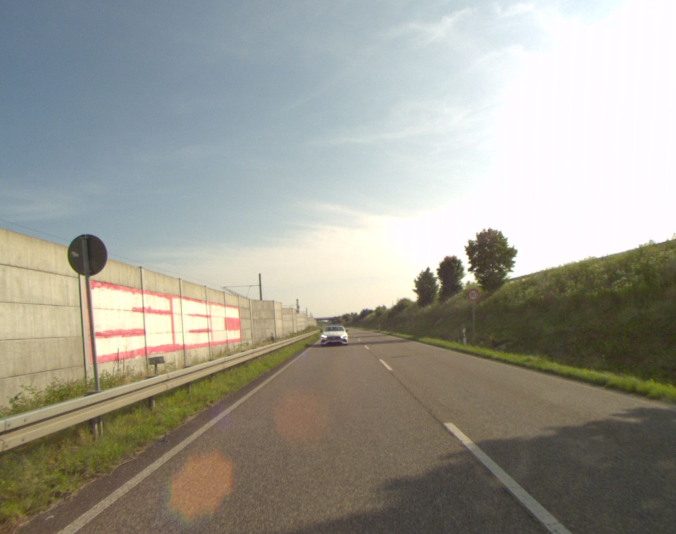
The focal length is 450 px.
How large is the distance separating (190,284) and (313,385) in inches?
695

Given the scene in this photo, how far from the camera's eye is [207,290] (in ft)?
101

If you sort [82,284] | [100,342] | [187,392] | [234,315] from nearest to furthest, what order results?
[82,284] < [187,392] < [100,342] < [234,315]

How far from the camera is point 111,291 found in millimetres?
17877

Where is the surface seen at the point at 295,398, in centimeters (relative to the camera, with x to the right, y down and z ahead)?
(-97, 295, 994)

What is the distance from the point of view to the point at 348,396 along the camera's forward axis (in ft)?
32.5

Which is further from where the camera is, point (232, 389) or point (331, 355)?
point (331, 355)

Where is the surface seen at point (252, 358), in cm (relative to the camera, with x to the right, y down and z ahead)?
(-302, 319, 1566)

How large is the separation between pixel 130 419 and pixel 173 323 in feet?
55.3

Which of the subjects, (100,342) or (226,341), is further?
(226,341)

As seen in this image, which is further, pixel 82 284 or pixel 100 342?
pixel 100 342

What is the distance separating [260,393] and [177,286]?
15990 millimetres

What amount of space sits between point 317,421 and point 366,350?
706 inches

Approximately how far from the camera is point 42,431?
469 centimetres

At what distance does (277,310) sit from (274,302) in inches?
52.8

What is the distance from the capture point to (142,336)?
65.8 ft

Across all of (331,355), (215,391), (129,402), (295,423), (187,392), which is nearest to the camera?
(129,402)

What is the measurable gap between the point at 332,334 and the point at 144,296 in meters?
13.3

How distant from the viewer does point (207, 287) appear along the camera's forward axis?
30717 millimetres

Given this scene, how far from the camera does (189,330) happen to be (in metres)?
26.3

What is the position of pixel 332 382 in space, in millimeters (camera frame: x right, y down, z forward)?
(-164, 3233, 12540)

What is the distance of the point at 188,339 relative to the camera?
25995mm

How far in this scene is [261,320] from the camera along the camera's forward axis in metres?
47.2
